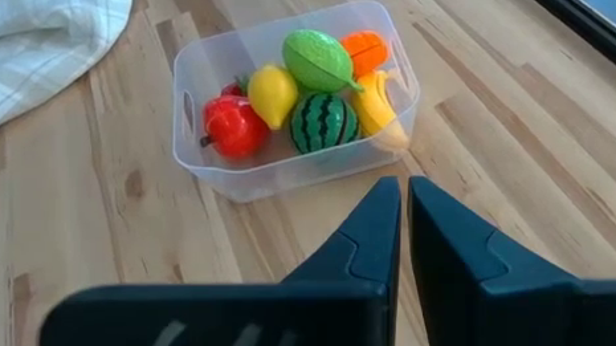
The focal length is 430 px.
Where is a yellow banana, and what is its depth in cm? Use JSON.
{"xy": [372, 106], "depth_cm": 38.4}
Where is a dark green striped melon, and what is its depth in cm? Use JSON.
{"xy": [325, 125], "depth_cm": 36.5}
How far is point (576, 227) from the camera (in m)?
0.34
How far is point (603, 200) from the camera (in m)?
0.35
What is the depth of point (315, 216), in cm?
37.2
